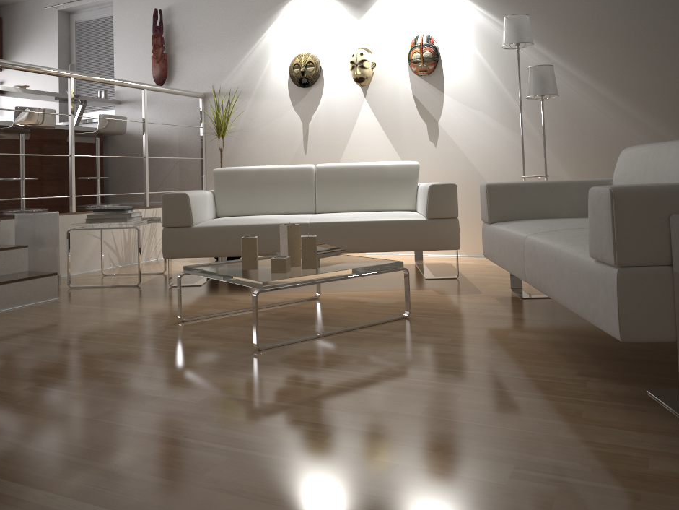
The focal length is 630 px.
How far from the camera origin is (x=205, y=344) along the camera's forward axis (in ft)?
8.37

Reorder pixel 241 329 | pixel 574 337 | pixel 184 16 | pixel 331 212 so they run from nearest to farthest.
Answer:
pixel 574 337 < pixel 241 329 < pixel 331 212 < pixel 184 16

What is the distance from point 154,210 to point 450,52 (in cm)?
279

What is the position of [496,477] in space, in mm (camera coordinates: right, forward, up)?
(320, 1388, -448)

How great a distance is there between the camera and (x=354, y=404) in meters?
1.83

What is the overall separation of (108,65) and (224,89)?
5.59ft

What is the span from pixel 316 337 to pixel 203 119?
3876 millimetres

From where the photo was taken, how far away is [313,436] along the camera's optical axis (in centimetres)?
163

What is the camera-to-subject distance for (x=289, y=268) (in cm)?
265

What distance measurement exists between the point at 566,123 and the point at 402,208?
1.36 metres

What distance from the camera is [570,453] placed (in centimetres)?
149

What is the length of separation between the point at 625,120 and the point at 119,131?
4.36m

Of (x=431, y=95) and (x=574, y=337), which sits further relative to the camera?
(x=431, y=95)

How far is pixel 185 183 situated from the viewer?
6092 millimetres

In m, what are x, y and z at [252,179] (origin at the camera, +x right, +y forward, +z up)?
(-0.61, 4.39, 0.52)

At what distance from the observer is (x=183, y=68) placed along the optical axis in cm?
596

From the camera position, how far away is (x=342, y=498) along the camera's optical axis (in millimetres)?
1328

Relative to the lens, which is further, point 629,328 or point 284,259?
point 284,259

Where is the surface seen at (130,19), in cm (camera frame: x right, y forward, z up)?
(-216, 620, 240)

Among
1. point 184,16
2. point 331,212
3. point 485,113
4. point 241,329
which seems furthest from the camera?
point 184,16

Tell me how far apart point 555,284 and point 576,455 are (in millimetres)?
758

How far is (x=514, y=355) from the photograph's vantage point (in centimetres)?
225
